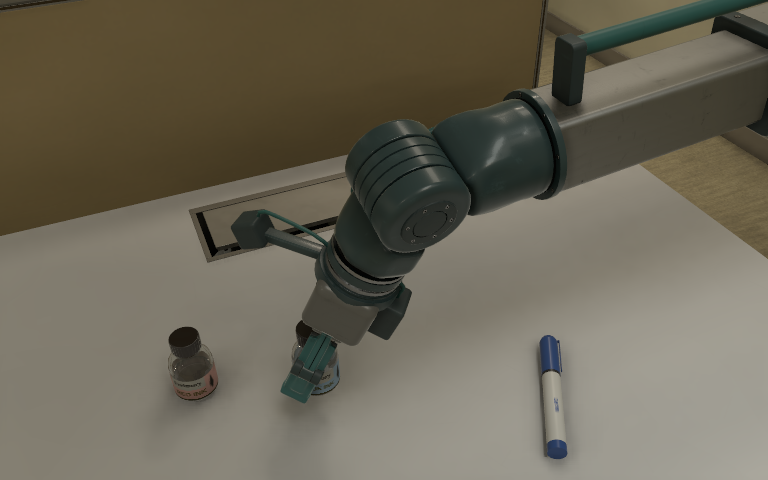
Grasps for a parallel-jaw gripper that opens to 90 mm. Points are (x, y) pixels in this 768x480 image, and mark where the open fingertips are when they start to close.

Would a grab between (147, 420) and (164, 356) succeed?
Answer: No

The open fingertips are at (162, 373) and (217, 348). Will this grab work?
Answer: Yes

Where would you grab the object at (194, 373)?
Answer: [[169, 380], [212, 343]]

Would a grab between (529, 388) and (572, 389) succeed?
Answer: Yes

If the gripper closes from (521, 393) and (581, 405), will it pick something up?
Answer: Yes

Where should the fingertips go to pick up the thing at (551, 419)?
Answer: [[530, 394], [571, 398]]

